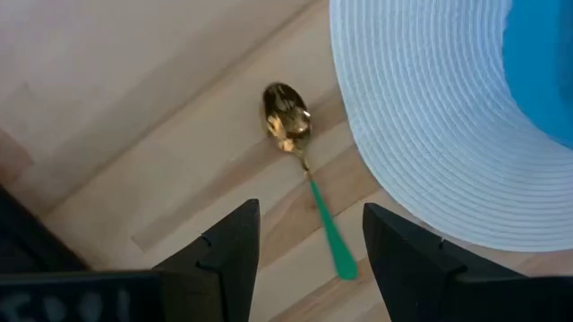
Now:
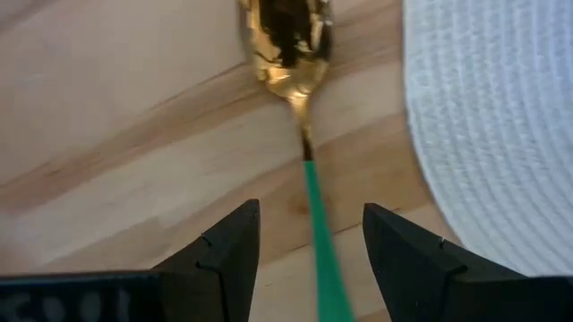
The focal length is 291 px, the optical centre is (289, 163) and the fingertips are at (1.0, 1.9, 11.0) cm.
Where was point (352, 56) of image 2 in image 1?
[321, 124]
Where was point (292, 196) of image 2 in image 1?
[306, 201]
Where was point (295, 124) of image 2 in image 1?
[298, 163]
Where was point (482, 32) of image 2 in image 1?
[382, 99]
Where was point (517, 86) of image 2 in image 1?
[407, 121]
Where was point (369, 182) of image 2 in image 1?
[346, 184]
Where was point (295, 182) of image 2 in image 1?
[306, 193]
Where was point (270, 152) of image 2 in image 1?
[289, 181]
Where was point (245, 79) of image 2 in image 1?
[267, 146]
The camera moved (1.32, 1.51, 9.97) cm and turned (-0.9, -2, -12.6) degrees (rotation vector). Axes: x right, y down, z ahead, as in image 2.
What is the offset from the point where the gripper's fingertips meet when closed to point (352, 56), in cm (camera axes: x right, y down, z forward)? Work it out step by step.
Match in image 1: (321, 124)
Lens distortion: small
Corrected for the turn = (321, 124) rotated by (0.9, 2, 12.6) degrees = (340, 128)
Disparity in y = 128 - 56 = 72 px
Pixels from centre = 128 - 163 = -35 px
Depth = (focal length * move down - pixels from centre * move ahead) / disparity = (291 * 1.51 - (-35) * 9.97) / 72 = (439.41 - (-348.95)) / 72 = 788.36 / 72 = 10.9 cm
Right of the camera = (x - centre x) * depth / focal length = (352 - 289) * 10.9 / 291 = 2.4 cm
Down from the camera = (y - centre y) * depth / focal length = (56 - 163) * 10.9 / 291 = -4.0 cm
From the fingertips = (right, down, depth) - fingertips = (2.4, -4.0, 10.9) - (1.0, 1.9, 11.0) = (1.4, -5.9, -0.1) cm
Would the fingertips close on that exact spot? no
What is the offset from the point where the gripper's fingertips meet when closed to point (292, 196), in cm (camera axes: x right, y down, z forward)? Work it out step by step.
Match in image 1: (306, 201)
Lens distortion: small
Corrected for the turn = (306, 201) rotated by (0.9, 2, 12.6) degrees = (308, 200)
Disparity in x = 308 - 292 = 16 px
Pixels from centre = 308 - 289 = 19 px
Depth = (focal length * move right - pixels from centre * move ahead) / disparity = (291 * 1.32 - 19 * 9.97) / 16 = (384.12 - 189.43) / 16 = 194.69 / 16 = 12.2 cm
Right of the camera = (x - centre x) * depth / focal length = (292 - 289) * 12.2 / 291 = 0.1 cm
Down from the camera = (y - centre y) * depth / focal length = (196 - 163) * 12.2 / 291 = 1.4 cm
From the fingertips = (right, down, depth) - fingertips = (0.1, 1.4, 12.2) - (1.0, 1.9, 11.0) = (-0.9, -0.5, 1.2) cm
Would the fingertips close on that exact spot? maybe
